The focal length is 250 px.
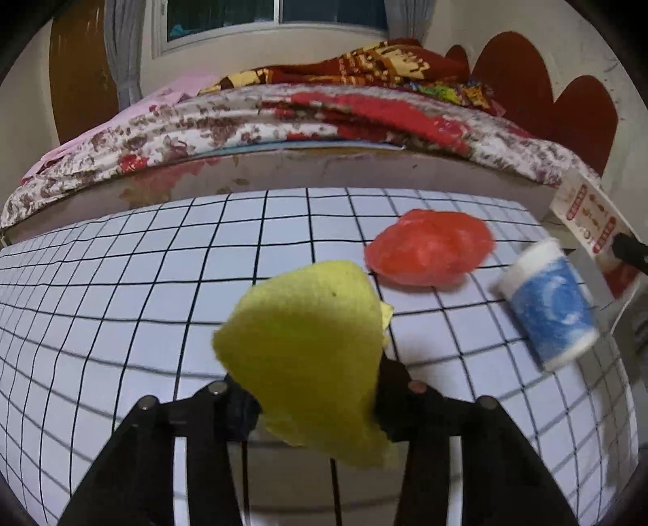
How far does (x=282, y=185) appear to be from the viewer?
1.062 feet

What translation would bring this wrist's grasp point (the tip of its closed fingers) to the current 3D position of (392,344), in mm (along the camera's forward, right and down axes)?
(16, 48, 8)

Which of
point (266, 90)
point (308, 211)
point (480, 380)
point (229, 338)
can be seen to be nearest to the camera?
point (229, 338)

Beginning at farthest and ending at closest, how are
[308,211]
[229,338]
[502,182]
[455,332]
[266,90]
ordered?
1. [266,90]
2. [502,182]
3. [308,211]
4. [455,332]
5. [229,338]

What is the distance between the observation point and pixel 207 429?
0.187ft

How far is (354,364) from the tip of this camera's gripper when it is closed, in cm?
5.1

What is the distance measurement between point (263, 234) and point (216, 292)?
0.07 meters

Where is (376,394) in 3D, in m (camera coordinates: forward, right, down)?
(0.085, 0.023, 0.045)

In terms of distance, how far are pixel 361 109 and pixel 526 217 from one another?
11.53 inches

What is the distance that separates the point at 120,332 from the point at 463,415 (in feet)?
0.71

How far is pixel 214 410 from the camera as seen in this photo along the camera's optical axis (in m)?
0.07

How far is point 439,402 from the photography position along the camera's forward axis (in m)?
0.07

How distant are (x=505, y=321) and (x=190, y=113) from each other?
43.8 cm

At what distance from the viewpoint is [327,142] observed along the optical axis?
0.981 ft

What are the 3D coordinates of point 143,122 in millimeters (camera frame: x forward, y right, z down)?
(254, -264, -235)

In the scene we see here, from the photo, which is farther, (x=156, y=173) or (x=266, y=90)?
(x=266, y=90)

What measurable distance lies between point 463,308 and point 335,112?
11.02 inches

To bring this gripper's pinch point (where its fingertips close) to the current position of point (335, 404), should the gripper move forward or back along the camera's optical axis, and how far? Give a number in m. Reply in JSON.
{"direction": "back", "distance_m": 0.053}

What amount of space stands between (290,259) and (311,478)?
0.15 metres

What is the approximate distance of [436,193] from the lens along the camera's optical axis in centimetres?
28.3

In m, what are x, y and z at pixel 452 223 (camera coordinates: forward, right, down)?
(0.134, 0.084, -0.032)

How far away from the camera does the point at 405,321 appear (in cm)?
15.8

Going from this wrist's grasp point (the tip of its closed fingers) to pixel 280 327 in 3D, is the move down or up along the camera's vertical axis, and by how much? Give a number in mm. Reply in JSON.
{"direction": "up", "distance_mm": 19}

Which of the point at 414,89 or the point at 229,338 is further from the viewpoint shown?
the point at 414,89

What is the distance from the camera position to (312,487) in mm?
90

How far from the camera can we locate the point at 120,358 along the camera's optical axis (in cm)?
12.9

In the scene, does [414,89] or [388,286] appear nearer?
[388,286]
